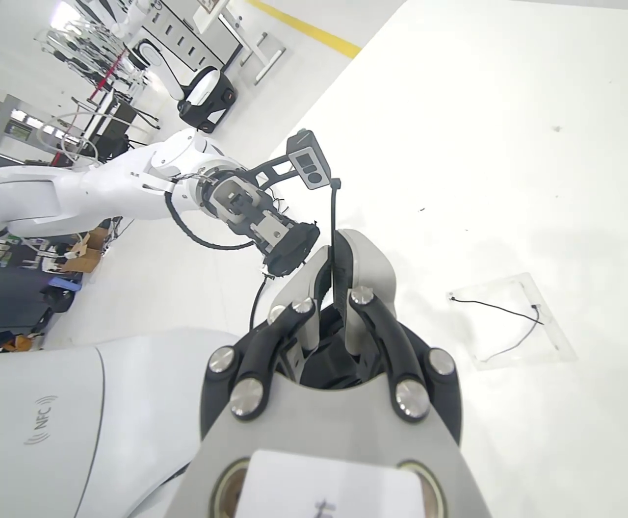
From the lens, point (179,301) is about 1.932 m away.
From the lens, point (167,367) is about 0.299 m away.
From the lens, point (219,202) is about 0.225 m away.
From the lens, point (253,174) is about 0.293 m away.
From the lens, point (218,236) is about 1.923 m away.
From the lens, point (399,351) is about 0.068 m away.
